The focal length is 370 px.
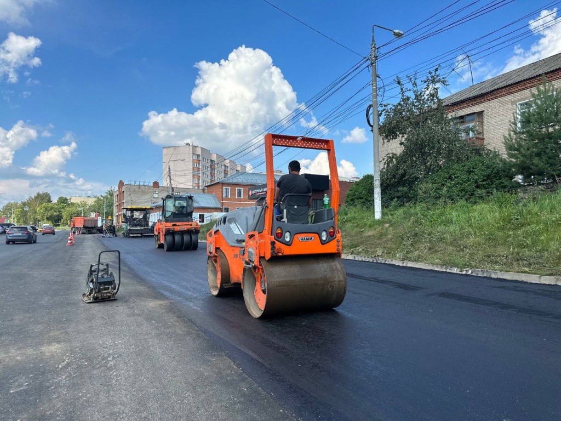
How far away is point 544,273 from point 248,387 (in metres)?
7.86

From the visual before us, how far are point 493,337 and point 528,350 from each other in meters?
0.49

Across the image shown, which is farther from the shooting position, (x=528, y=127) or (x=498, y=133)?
(x=498, y=133)

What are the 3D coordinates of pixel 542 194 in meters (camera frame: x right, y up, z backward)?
(8.70, 0.54, -12.23)

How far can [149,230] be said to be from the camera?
36.7 meters

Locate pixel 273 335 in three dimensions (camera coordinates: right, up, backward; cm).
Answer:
(-10, -164, -486)

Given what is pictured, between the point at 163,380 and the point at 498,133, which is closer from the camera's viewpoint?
the point at 163,380

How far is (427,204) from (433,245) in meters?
4.60

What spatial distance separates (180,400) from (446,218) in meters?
12.5

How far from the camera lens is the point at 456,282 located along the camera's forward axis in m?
8.32

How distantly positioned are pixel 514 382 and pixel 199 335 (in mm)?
3555

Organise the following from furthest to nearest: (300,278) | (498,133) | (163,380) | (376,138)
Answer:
(498,133)
(376,138)
(300,278)
(163,380)

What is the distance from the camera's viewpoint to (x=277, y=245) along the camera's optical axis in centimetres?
513

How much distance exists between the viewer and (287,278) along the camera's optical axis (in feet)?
17.1

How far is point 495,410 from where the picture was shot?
9.39 feet

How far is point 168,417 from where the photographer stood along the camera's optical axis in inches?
113

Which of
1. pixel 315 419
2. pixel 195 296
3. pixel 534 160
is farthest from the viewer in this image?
pixel 534 160

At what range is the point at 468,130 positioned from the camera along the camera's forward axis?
19.1m

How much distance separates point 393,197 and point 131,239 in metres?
24.0

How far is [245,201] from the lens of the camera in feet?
189

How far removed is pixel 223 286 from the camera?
23.2 feet

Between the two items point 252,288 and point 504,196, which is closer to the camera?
point 252,288

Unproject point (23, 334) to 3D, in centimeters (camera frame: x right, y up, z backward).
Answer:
(-351, -168, -503)
